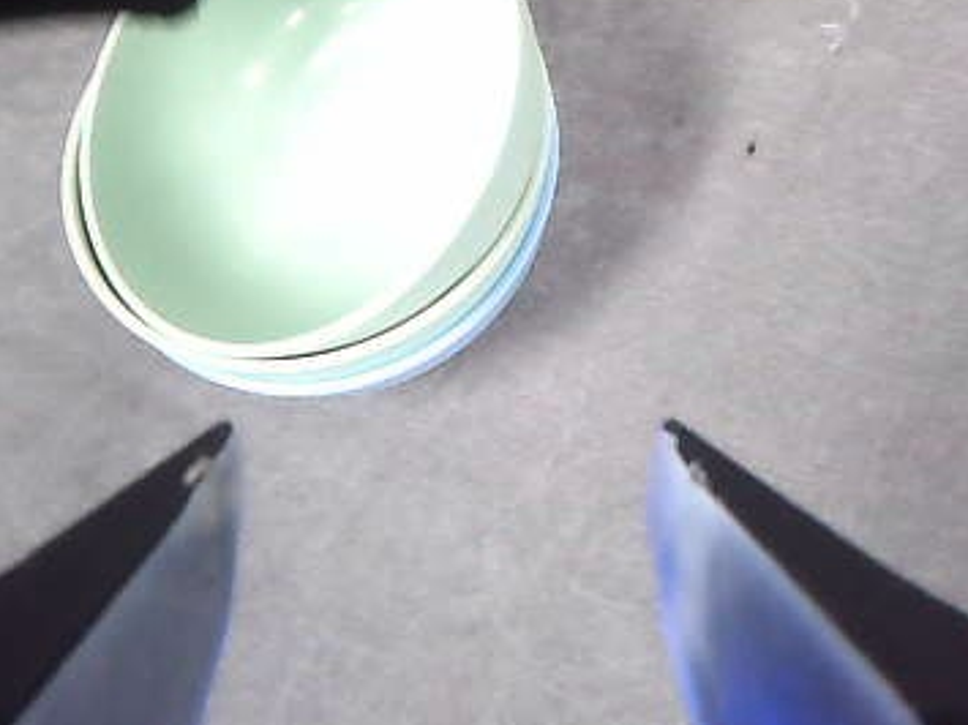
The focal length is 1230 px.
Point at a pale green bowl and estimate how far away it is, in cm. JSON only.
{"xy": [314, 151], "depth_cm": 38.4}
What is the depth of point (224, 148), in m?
0.379
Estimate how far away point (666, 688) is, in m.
0.326
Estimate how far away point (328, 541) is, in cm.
35.8
